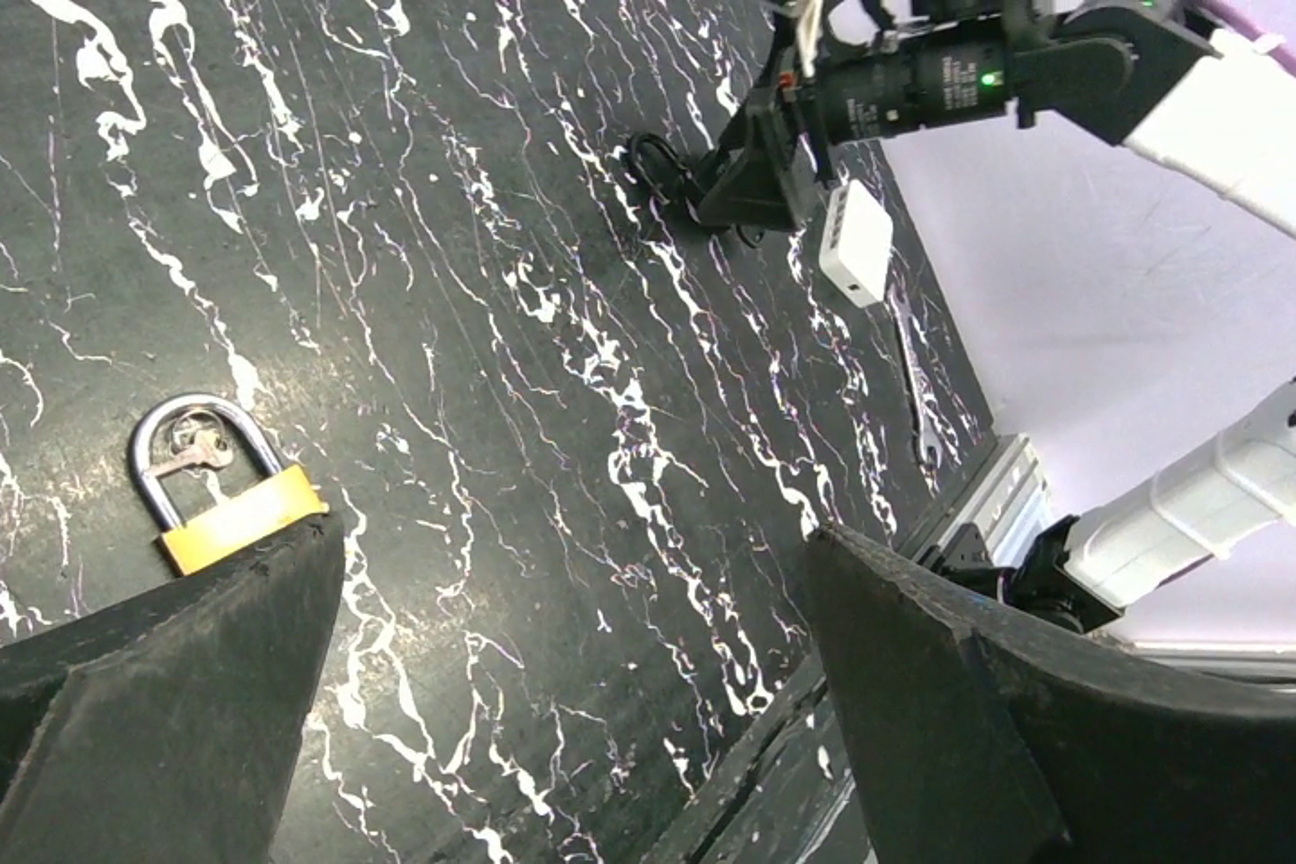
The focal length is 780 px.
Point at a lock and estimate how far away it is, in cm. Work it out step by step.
Pixel: (276, 503)
Opposite edges: (147, 502), (271, 444)
Apparent size = sqrt((271 - 147)^2 + (502 - 444)^2) = 137 px
Physical size ≈ 5.6 cm
Depth = focal length * physical size / apparent size = 780 * 5.6 / 137 = 31.9 cm
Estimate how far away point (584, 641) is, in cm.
46.1
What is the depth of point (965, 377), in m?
0.841
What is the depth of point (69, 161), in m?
0.336
